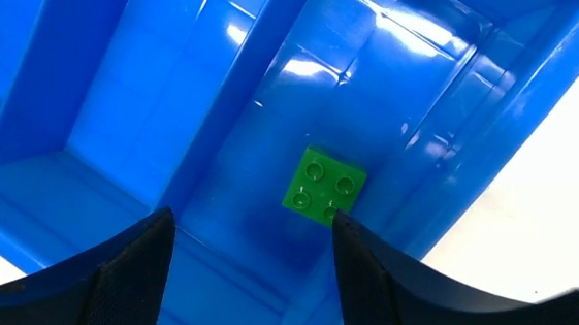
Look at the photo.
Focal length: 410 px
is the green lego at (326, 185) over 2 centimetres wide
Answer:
yes
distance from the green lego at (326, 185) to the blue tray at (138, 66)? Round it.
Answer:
12 centimetres
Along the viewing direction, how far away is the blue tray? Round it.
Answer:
22 centimetres
